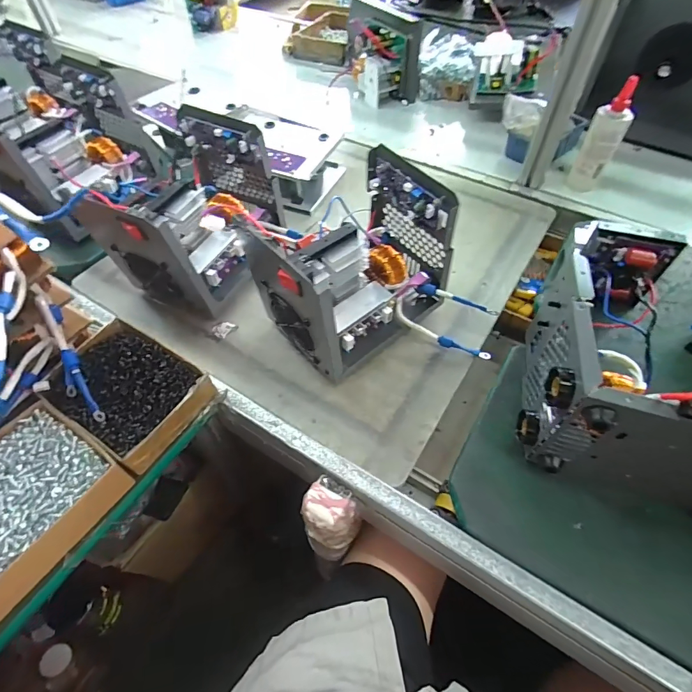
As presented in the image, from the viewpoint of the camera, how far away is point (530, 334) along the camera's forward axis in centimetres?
54.5

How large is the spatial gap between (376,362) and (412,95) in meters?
0.728

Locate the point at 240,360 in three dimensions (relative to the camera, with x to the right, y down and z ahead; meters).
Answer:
(-0.143, 0.019, 0.559)

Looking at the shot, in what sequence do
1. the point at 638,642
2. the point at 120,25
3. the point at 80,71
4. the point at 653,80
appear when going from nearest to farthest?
the point at 638,642 < the point at 80,71 < the point at 653,80 < the point at 120,25

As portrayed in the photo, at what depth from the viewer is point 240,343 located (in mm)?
578

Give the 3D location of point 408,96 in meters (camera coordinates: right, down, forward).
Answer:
(0.145, -0.575, 0.951)

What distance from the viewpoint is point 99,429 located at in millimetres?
466

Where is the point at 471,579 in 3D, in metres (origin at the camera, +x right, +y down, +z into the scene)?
(0.137, 0.255, 0.449)

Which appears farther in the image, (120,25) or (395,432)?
(120,25)

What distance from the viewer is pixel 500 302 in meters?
0.615

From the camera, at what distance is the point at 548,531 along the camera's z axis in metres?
0.425

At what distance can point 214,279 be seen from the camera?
579 millimetres

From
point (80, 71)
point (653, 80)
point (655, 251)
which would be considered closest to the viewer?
point (655, 251)

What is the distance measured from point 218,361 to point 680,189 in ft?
3.017

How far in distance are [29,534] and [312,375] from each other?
0.334m

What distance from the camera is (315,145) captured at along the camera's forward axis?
0.756 m

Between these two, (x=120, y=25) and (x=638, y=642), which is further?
(x=120, y=25)

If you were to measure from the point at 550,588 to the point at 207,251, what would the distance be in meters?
0.572

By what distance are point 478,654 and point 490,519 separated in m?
0.464

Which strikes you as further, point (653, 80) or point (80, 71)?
point (653, 80)

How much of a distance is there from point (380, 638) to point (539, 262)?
2.019ft

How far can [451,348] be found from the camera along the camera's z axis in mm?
562

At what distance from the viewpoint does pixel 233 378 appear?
541mm
